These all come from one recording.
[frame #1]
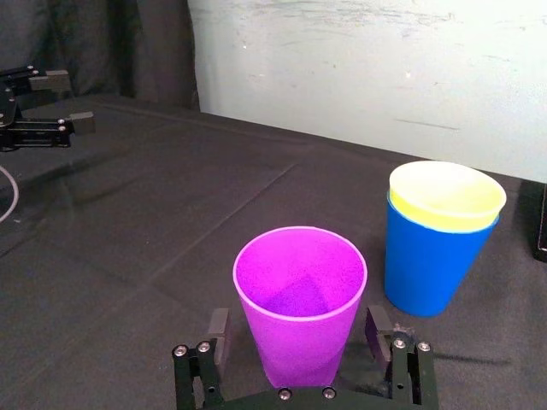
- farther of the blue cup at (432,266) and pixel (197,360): The blue cup at (432,266)
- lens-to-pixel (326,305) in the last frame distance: 20.5 centimetres
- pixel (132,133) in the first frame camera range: 54.5 centimetres
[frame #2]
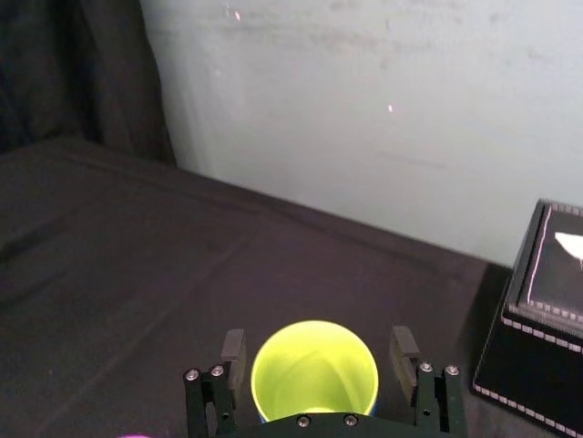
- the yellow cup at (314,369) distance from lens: 21.7 centimetres
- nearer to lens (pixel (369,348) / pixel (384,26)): Pixel (369,348)
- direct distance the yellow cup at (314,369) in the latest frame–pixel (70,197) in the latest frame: 48.8 centimetres
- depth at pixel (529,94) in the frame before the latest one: 54.7 centimetres
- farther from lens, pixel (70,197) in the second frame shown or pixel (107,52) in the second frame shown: Pixel (107,52) in the second frame shown
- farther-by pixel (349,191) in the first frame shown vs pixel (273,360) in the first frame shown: 20.3 centimetres
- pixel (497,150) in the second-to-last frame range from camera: 61.2 centimetres
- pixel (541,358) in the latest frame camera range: 20.3 centimetres
